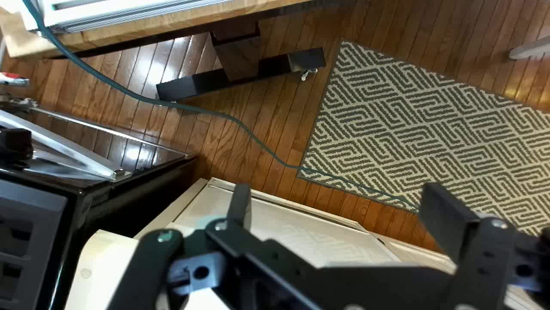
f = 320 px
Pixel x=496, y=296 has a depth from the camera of 0.07 metres.
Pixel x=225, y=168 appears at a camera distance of 1.29 metres.
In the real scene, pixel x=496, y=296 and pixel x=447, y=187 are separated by 1.47 metres, point to point.
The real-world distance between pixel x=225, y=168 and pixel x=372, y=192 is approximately 0.63 metres.
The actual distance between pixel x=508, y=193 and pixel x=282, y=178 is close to 1.02 metres.
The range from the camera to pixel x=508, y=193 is 1.41 metres.
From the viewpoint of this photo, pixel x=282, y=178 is 1.31 metres away.
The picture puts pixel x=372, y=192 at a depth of 1.34 metres.
